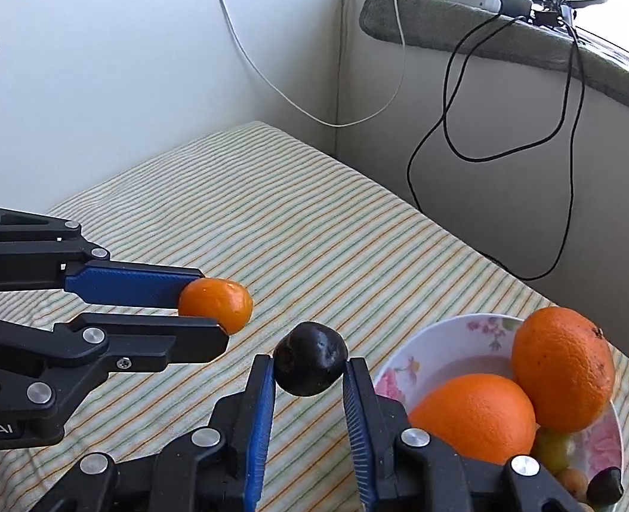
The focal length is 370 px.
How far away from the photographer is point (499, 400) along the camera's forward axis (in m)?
0.143

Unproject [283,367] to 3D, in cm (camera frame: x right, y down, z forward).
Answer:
(-1.0, 3.6, 11.4)

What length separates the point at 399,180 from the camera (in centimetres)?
57.9

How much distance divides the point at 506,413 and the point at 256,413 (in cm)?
11.8

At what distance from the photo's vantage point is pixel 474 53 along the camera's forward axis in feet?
1.216

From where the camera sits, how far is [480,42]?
35.0 centimetres

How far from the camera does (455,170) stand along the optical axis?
1.609 feet

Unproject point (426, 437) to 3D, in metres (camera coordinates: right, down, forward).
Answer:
(0.027, 0.042, 0.076)

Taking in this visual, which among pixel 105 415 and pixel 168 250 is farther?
pixel 168 250

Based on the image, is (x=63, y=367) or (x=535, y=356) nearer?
(x=63, y=367)

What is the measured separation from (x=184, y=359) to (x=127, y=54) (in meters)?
0.376

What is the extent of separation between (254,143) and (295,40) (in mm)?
187

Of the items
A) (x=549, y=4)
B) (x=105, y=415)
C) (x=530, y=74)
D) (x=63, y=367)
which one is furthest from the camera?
(x=549, y=4)

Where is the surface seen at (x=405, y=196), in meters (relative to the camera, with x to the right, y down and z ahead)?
(0.149, -0.098, 0.584)

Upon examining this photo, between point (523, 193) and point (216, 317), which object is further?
point (523, 193)

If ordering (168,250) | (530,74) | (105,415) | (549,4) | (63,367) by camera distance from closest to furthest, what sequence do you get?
(63,367), (105,415), (168,250), (530,74), (549,4)

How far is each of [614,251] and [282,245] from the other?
1.331 ft

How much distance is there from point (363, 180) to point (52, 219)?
304mm

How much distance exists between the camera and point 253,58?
44.9cm

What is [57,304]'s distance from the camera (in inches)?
9.94

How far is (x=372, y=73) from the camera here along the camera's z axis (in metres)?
0.512

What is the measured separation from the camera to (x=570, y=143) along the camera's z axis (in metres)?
0.341

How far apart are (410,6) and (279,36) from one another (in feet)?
0.616
